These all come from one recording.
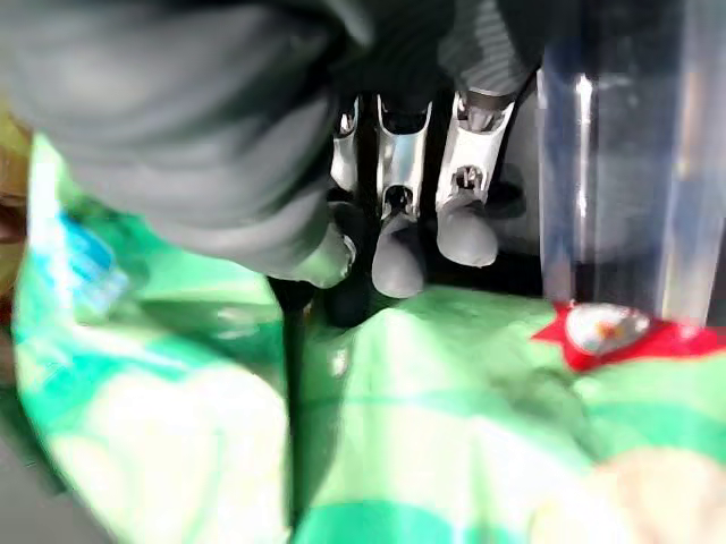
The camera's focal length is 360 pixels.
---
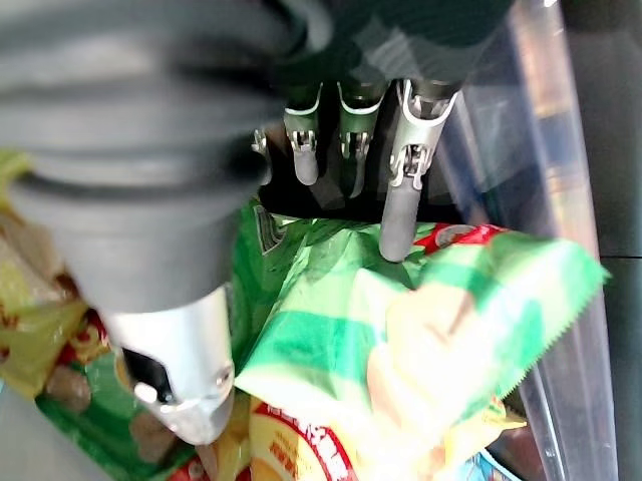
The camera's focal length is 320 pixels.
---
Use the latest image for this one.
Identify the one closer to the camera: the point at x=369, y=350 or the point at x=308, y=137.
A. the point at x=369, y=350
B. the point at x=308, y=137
A

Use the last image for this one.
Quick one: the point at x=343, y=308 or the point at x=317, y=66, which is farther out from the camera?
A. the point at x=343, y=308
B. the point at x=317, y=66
A

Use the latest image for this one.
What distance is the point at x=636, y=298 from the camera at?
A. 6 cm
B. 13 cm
B

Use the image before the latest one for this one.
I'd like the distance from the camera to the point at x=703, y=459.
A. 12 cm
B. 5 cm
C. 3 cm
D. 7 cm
D

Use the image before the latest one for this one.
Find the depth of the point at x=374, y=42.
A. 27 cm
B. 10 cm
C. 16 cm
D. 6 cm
D

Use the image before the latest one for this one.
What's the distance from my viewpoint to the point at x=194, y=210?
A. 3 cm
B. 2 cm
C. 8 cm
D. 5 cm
D

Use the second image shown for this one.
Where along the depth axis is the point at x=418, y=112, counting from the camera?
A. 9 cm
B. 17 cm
A

